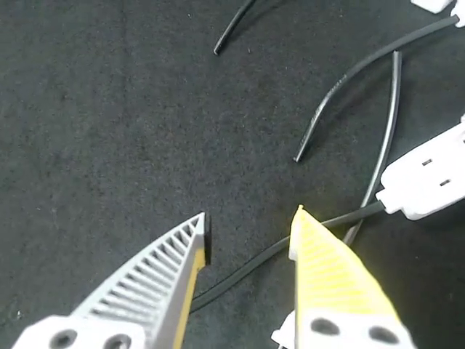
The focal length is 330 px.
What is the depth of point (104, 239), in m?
0.194
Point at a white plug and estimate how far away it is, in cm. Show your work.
Location: (423, 182)
Endpoints: (415, 149), (450, 203)
Apparent size = sqrt((450 - 415)^2 + (203 - 149)^2) = 64 px
Real size ≈ 2.9 cm
Depth = focal length * real size / apparent size = 330 * 2.9 / 64 = 15.0 cm
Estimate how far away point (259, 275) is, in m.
0.168
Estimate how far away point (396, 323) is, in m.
0.076
